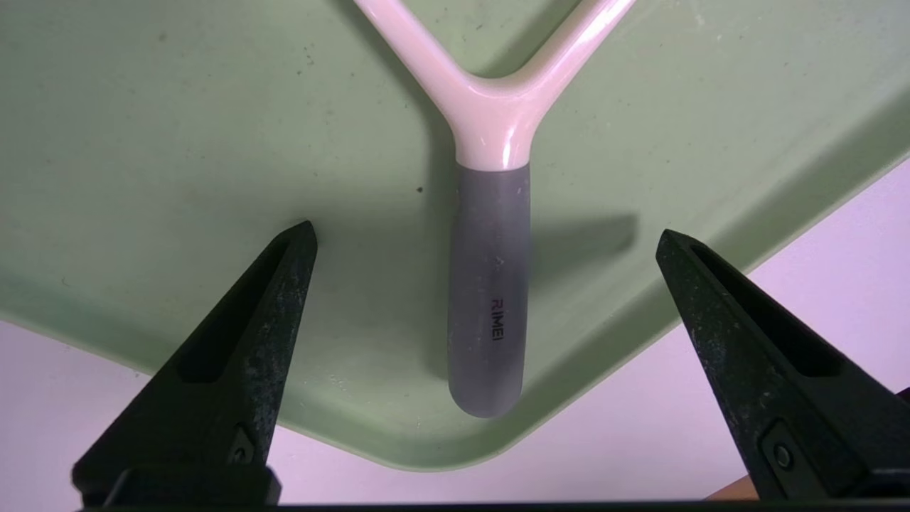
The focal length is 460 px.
Prompt: I need the width of the grey handle. Round it. Use a full sentence.
Response: The width of the grey handle is 2 cm.

Prompt: depth of the tray
Round it. Use a full sentence.
Response: Judging by eye, the tray is 10 cm from the camera.

